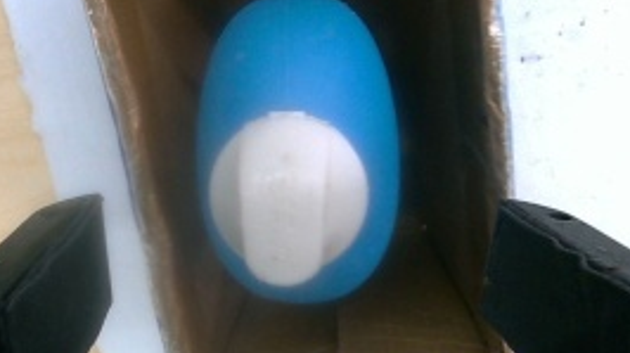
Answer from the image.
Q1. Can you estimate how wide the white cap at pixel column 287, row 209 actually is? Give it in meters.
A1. 0.032 m

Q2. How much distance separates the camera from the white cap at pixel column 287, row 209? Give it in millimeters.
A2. 97 mm

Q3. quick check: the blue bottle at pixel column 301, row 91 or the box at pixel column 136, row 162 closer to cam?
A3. the blue bottle

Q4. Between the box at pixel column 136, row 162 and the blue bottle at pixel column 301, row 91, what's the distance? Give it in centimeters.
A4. 5.2 cm

